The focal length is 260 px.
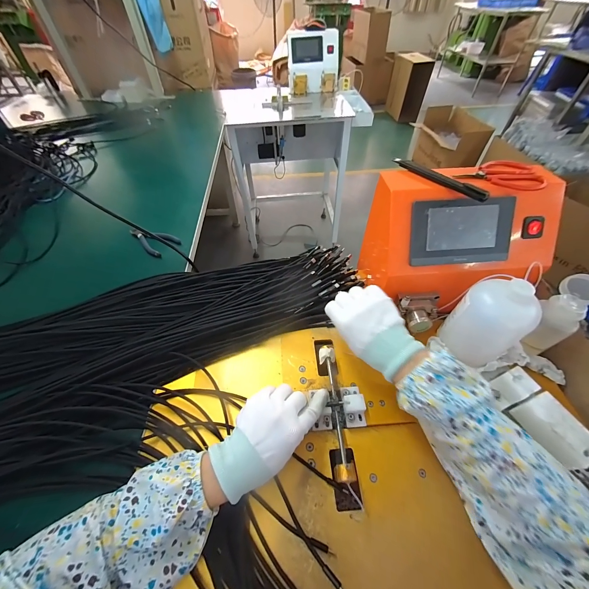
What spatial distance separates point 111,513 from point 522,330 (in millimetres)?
481

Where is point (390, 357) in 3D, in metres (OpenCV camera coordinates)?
(0.110, 0.072, 0.294)

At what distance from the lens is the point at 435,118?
205.8cm

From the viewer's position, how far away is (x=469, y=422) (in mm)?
247

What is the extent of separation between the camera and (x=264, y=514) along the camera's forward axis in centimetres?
28.4

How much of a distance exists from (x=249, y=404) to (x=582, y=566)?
0.293 m

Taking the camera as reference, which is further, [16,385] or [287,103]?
[287,103]

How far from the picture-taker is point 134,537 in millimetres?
228

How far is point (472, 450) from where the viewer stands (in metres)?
0.243

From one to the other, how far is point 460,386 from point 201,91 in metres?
1.693

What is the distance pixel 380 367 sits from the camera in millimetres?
303

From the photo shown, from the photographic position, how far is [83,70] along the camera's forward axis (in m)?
1.186

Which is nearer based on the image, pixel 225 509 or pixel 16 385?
pixel 225 509

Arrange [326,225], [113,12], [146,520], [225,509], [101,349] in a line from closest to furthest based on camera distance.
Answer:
[146,520] < [225,509] < [101,349] < [113,12] < [326,225]

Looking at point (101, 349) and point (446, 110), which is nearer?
point (101, 349)

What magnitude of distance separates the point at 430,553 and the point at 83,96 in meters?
1.893

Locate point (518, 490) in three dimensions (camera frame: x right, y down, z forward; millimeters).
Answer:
(190, 166, 218)

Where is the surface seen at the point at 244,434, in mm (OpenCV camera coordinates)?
(-54, 151, 277)

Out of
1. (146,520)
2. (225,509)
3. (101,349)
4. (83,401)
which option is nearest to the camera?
(146,520)

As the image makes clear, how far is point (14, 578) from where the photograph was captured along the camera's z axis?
0.682 ft

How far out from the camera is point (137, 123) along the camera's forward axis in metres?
1.119

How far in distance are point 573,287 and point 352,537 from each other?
0.428 m

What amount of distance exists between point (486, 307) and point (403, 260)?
11.5 centimetres
